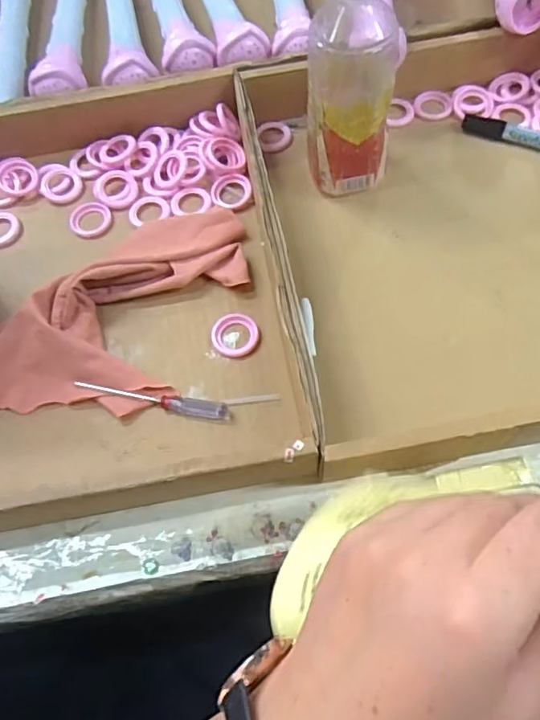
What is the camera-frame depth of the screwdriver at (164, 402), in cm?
43.5
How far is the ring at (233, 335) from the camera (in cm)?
45.6
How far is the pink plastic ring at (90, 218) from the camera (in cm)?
52.2
